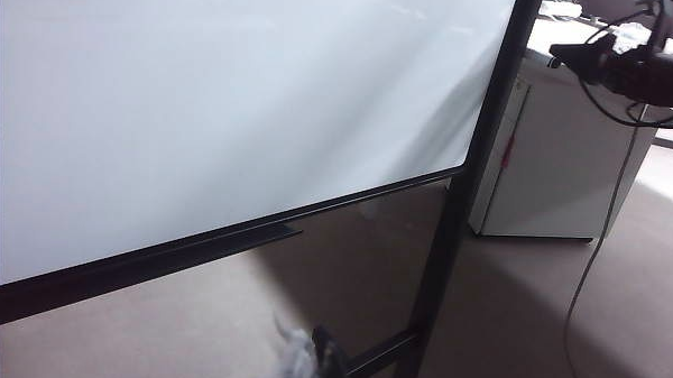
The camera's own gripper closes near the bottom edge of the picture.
Projected onto the approach axis, the distance from the fingertips to the whiteboard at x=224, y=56 comes to 0.34 metres.
